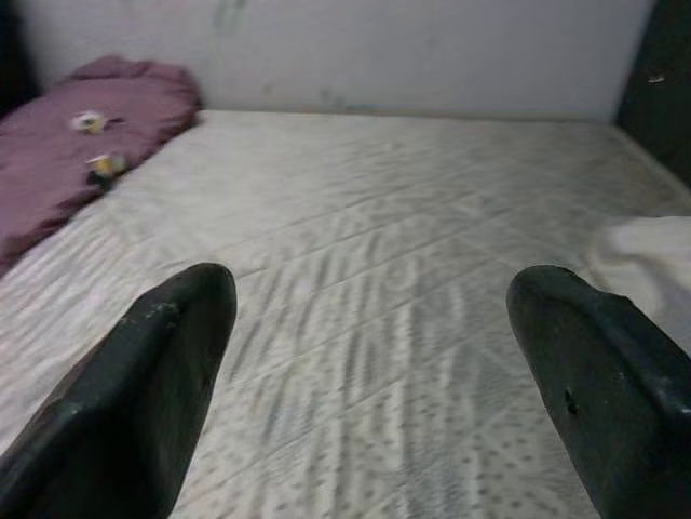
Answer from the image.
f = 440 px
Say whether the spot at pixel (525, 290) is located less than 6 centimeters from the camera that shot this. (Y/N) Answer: N.
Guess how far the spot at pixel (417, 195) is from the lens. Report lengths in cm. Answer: 90.4
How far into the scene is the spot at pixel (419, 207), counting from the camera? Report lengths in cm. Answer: 86.2
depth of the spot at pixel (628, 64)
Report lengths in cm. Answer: 115.5
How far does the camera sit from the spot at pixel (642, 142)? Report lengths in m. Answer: 1.065
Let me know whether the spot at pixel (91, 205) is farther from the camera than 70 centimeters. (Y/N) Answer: Y.
